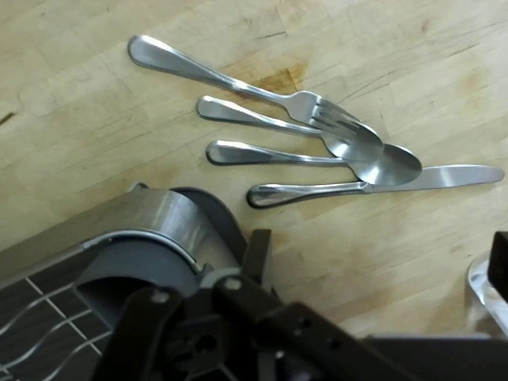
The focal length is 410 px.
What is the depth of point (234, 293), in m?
0.111
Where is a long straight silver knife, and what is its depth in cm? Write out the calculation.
Location: (268, 195)
Edge pixels: (246, 198), (503, 171)
Size in pixels = √((503 - 246)² + (198 - 171)²) = 258 px
Real size ≈ 25.2 cm
Distance = focal length · real size / size in pixels = 410 · 25.2 / 258 = 40.0 cm
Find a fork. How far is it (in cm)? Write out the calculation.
Location: (153, 54)
Edge pixels: (127, 45), (351, 122)
Size in pixels = √((351 - 127)² + (122 - 45)²) = 237 px
Real size ≈ 19.4 cm
Distance = focal length · real size / size in pixels = 410 · 19.4 / 237 = 33.6 cm
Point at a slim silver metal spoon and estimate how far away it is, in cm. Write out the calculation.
Location: (394, 169)
Edge pixels: (209, 160), (421, 165)
Size in pixels = √((421 - 209)² + (165 - 160)²) = 212 px
Real size ≈ 20.0 cm
Distance = focal length · real size / size in pixels = 410 · 20.0 / 212 = 38.7 cm
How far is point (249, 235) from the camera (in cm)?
41.2
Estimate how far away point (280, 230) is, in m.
0.412
